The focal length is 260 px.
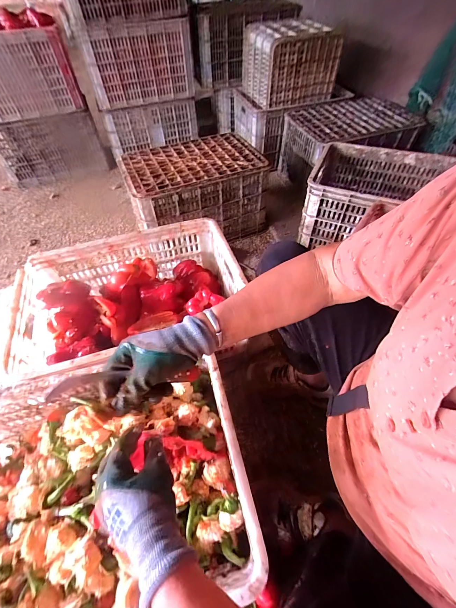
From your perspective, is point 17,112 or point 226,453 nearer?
point 226,453

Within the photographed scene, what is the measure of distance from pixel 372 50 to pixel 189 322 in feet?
5.60

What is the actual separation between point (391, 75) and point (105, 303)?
1681mm

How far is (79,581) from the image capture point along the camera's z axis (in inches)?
14.38

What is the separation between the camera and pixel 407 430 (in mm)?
239

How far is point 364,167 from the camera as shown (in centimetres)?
103.9

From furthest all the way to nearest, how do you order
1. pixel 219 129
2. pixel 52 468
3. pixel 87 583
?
pixel 219 129
pixel 52 468
pixel 87 583

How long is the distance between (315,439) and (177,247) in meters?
0.67

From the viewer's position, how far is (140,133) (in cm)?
162.5

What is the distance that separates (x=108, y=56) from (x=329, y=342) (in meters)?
1.61

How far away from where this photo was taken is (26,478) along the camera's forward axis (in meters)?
0.49

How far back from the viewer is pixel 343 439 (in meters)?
0.37

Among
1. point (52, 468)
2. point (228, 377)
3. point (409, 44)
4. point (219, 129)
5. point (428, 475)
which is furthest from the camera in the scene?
point (219, 129)

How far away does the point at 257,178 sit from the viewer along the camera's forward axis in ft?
3.26

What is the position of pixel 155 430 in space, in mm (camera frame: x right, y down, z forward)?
(-129, 224, 469)

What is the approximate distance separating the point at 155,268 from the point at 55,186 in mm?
1228

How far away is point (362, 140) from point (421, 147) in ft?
0.89

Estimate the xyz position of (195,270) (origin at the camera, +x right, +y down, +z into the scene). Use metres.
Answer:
(-0.099, -0.104, 0.812)

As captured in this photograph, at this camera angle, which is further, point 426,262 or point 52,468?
point 52,468

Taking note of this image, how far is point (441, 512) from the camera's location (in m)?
0.20

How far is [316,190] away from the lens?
2.779ft

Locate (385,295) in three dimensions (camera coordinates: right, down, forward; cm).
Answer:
(17.7, -0.9, 29.9)
